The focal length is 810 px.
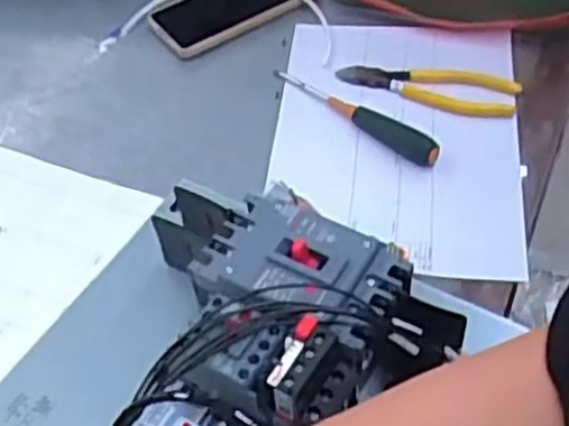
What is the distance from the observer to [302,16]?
0.804 m

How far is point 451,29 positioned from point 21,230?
0.435 metres

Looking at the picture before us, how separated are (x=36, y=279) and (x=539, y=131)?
0.436 m

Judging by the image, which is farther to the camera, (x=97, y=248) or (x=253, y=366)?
(x=97, y=248)

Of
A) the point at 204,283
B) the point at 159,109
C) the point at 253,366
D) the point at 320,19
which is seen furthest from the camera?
the point at 320,19

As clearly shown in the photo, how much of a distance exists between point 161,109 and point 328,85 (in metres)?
0.152

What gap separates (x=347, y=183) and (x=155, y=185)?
158 millimetres

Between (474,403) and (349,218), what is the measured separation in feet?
1.008

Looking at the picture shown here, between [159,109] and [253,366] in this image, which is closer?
[253,366]

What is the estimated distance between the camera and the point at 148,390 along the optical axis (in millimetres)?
482

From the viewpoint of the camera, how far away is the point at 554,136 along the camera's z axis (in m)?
0.702

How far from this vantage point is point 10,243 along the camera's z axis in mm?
645

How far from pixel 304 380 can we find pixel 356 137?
301 mm

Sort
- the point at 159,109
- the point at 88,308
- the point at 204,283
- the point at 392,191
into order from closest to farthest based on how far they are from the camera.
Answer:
the point at 204,283, the point at 88,308, the point at 392,191, the point at 159,109

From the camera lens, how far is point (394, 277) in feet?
1.730

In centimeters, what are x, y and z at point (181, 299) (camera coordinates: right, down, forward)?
(-7.6, 6.4, 59.8)

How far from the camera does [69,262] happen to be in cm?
64.4

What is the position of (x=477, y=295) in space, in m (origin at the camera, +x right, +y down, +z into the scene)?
(0.143, 0.061, 0.593)

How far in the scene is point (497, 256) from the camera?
0.604m

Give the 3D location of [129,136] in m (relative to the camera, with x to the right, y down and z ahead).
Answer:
(-0.133, -0.066, 0.696)

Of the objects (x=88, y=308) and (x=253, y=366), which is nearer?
(x=253, y=366)

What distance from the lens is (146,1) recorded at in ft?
2.756

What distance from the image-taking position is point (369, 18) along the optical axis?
2.606 feet
